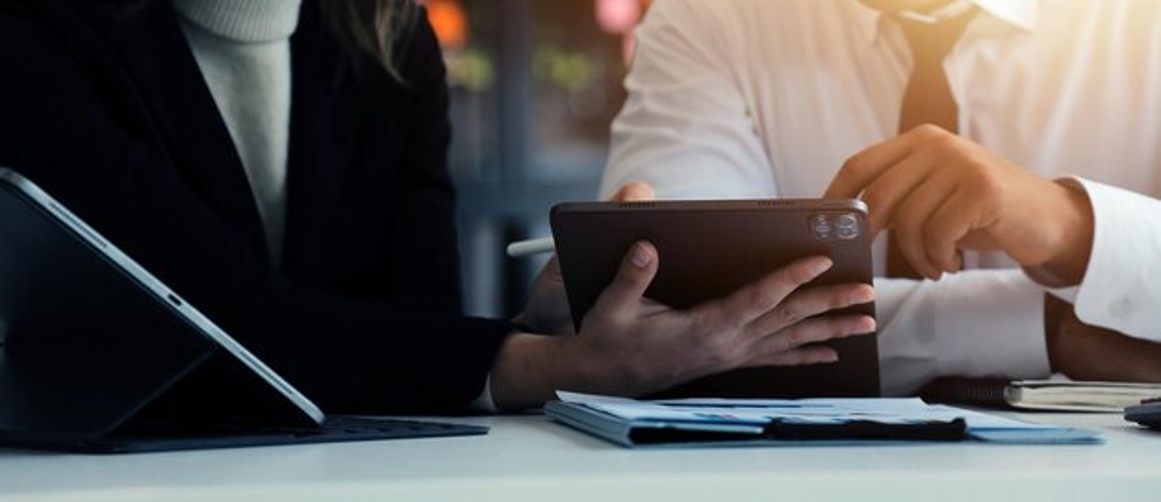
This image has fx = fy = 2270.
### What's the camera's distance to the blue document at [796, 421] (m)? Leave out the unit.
1.14

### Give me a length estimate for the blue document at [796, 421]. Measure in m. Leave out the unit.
0.28

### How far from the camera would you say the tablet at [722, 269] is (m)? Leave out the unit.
1.32

